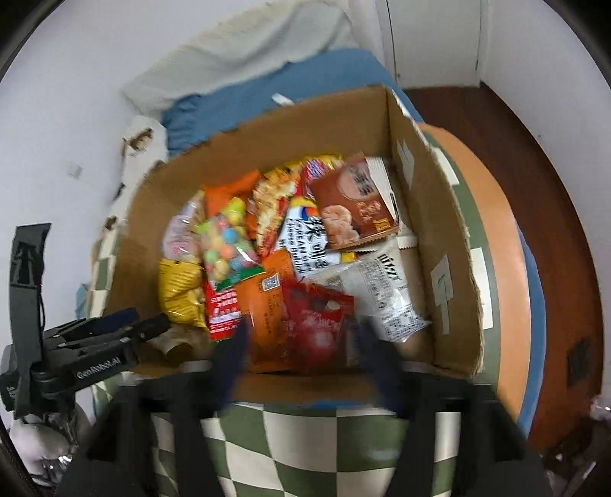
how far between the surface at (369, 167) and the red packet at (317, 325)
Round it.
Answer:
6 inches
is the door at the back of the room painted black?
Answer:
no, the door at the back is white.
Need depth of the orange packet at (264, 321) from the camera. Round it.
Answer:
9 inches
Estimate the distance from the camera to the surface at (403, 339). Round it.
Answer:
7 inches
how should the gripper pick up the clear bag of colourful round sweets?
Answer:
pinch it gently by a loose edge
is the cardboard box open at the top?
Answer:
yes, the top is open and you can see what's inside.
